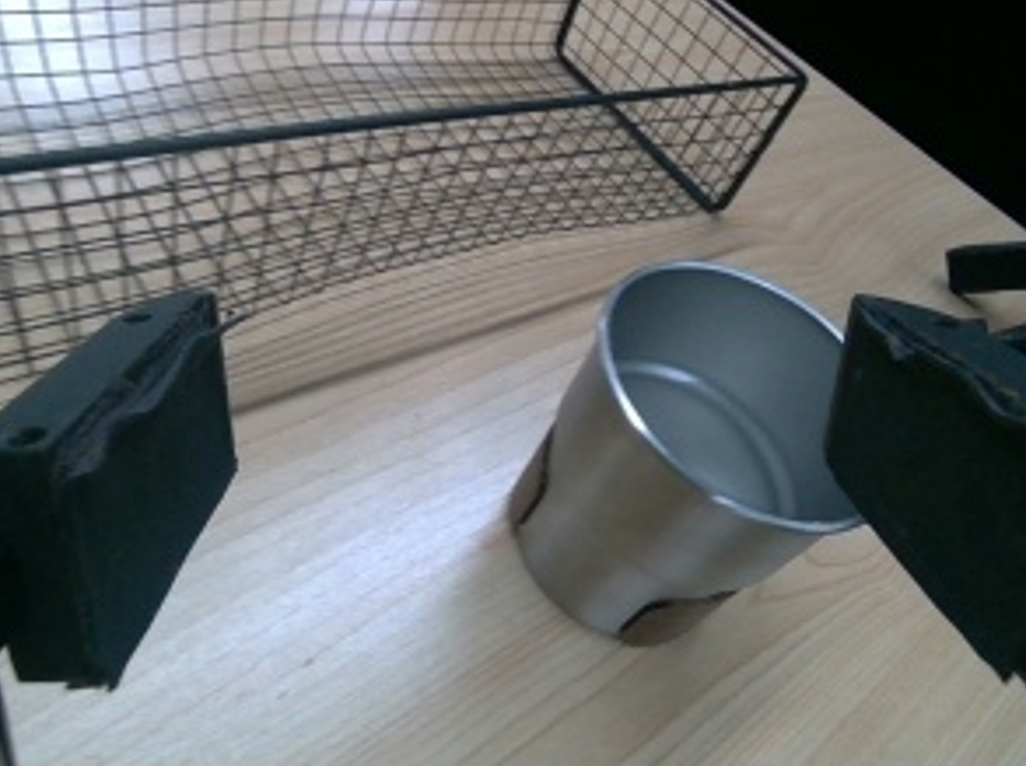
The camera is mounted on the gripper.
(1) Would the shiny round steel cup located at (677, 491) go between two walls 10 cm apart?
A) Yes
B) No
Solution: A
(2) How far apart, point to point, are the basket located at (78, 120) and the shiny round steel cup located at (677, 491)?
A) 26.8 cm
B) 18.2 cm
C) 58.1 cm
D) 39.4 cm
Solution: A
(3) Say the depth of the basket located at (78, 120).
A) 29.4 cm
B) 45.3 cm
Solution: A
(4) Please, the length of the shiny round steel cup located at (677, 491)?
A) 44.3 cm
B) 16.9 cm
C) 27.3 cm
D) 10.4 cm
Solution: D
